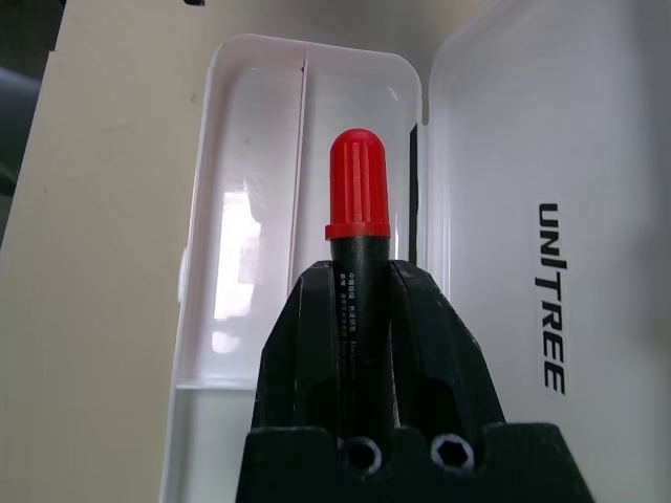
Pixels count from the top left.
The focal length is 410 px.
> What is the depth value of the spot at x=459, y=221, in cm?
15.6 cm
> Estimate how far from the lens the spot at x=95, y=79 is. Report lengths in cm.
16.9 cm
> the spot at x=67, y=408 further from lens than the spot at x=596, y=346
yes
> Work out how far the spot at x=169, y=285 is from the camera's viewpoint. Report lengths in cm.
15.8 cm
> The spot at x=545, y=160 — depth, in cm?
12.6 cm
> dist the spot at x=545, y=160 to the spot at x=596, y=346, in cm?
5.6 cm
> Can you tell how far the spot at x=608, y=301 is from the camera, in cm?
10.2 cm
